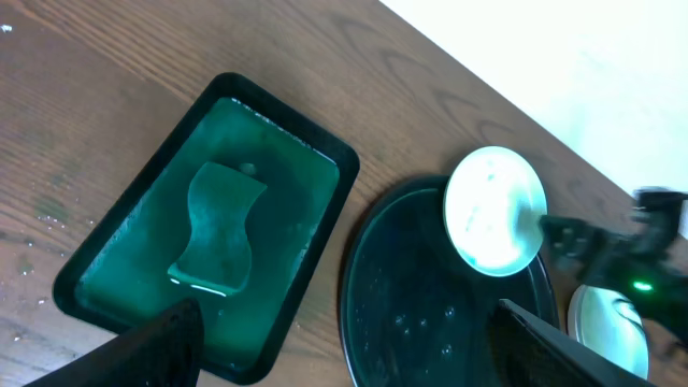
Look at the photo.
Operator: Which is nearer the gripper, the rectangular black-rimmed tray at pixel column 230, row 86 or the sponge at pixel column 211, row 268? Tell me briefly.
Robot: Looks like the sponge.
